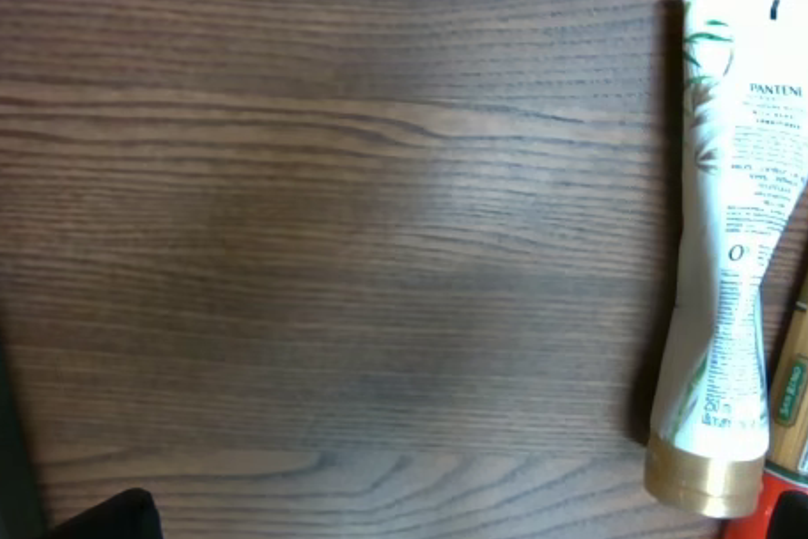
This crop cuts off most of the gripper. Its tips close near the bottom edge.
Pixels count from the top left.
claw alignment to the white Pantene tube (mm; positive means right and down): [121, -69]
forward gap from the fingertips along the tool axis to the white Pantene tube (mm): 172
